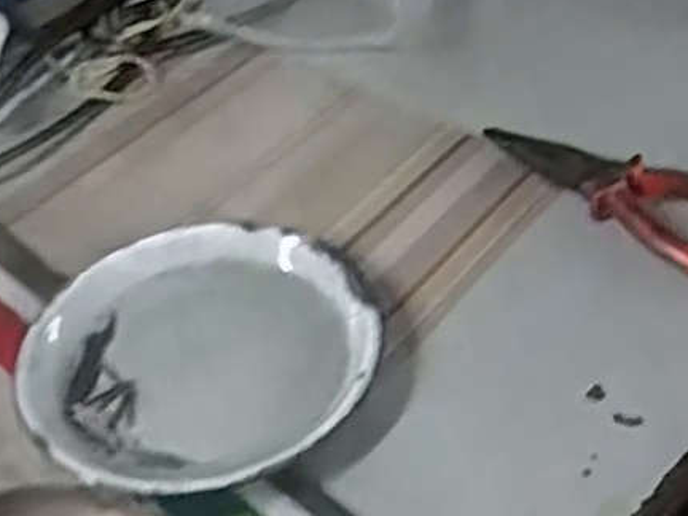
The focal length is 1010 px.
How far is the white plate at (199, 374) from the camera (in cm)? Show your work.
Edge pixels: (17, 358), (380, 358)
Physical size ≈ 14.1 cm
Size in the image = 380 − 17 = 363 px
Depth = focal length × physical size / size in the image = 1010 × 14.1 / 363 = 39.2 cm
